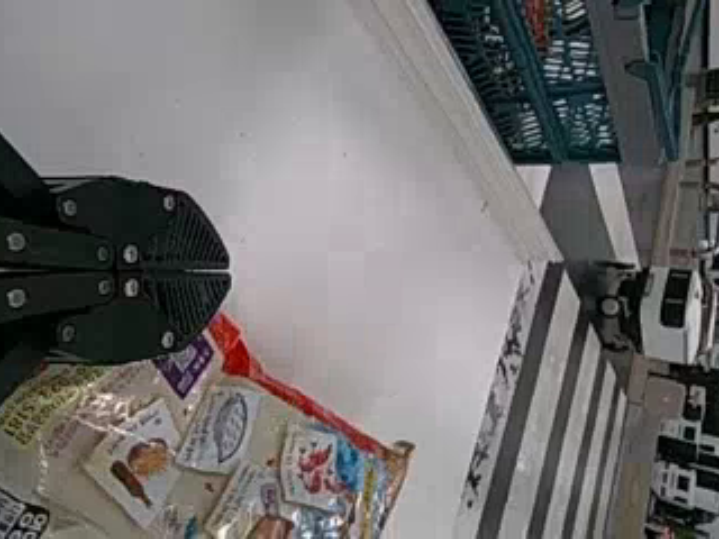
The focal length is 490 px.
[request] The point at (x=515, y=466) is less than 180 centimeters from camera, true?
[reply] No.
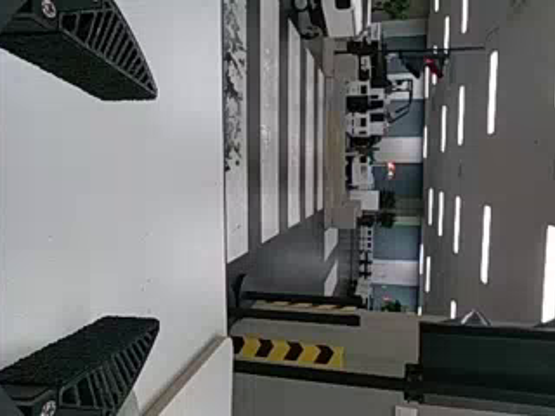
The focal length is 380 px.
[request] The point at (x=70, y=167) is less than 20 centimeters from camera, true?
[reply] No.
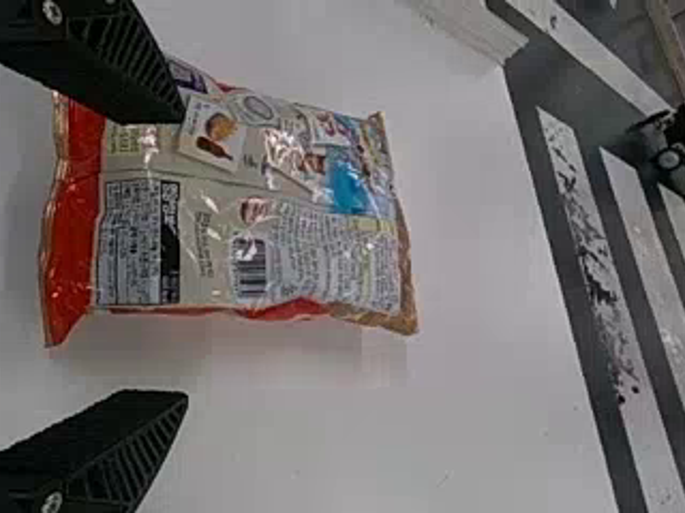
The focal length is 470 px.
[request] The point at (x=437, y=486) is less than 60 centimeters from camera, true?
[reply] Yes.
